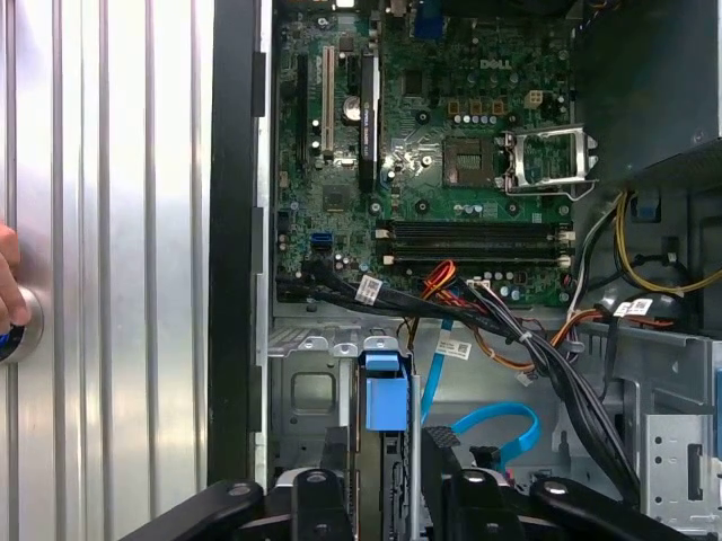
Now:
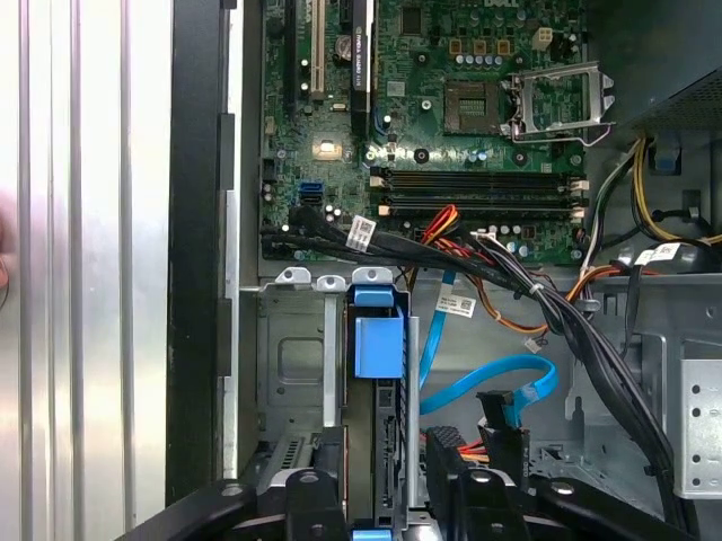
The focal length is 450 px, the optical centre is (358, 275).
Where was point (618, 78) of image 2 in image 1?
[602, 137]
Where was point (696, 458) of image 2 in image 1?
[658, 499]
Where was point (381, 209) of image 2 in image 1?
[386, 258]
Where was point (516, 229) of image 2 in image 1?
[508, 275]
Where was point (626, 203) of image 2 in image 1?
[610, 248]
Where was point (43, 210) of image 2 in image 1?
[75, 256]
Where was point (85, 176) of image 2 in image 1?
[113, 223]
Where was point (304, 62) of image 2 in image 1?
[315, 122]
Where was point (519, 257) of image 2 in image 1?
[511, 301]
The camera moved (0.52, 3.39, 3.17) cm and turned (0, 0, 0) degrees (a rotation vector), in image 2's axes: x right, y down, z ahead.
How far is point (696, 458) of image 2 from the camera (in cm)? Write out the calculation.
Same point in image 1: (658, 499)
Lens distortion: small
Corrected for the turn = (658, 499) rotated by (0, 0, 0) degrees = (658, 499)
Parallax in y = 499 - 458 = 41 px
Pixels from centre = 499 - 275 = 224 px
Depth = (focal length · move down - pixels from centre · move ahead) / parallax = (450 · 3.39 - 224 · 3.17) / 41 = (1525.5 - 710.08) / 41 = 815.42 / 41 = 19.9 cm
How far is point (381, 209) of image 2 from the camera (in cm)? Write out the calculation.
Same point in image 1: (386, 258)
Lens distortion: small
Corrected for the turn = (386, 258) rotated by (0, 0, 0) degrees = (386, 258)
Parallax in y = 258 - 209 = 49 px
Pixels from centre = 258 - 275 = -17 px
Depth = (focal length · move down - pixels from centre · move ahead) / parallax = (450 · 3.39 - (-17) · 3.17) / 49 = (1525.5 - (-53.89)) / 49 = 1579.39 / 49 = 32.2 cm
